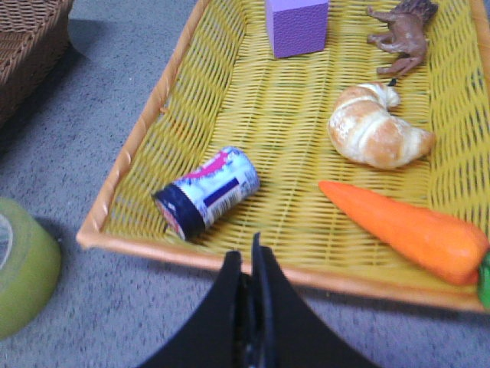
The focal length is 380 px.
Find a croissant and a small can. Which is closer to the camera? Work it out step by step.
Croissant: pixel (366, 134), depth ≈ 32.1 cm
Small can: pixel (194, 199), depth ≈ 28.7 cm
Comparison: 28.7 < 32.1
Answer: small can
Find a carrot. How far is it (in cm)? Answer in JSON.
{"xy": [442, 243], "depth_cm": 23.4}
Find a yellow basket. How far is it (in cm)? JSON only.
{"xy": [223, 93], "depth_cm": 42.7}
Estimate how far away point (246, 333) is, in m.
0.096
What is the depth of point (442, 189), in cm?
31.5
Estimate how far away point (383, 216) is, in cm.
27.5
